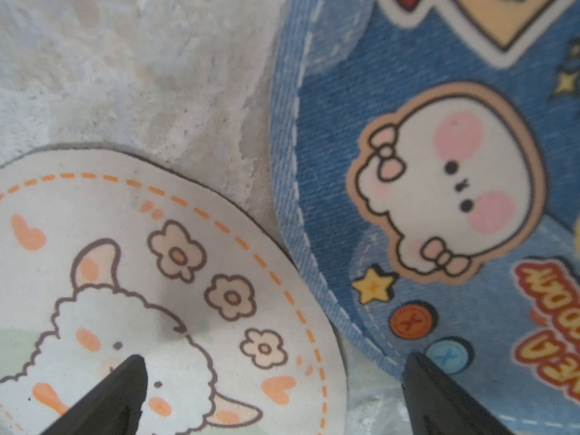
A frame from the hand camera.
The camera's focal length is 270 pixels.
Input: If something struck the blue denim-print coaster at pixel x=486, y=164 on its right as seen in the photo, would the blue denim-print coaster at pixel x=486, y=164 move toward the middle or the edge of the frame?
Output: The middle
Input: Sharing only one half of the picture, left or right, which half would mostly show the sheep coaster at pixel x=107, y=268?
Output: Left
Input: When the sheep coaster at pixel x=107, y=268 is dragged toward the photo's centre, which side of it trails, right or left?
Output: Left
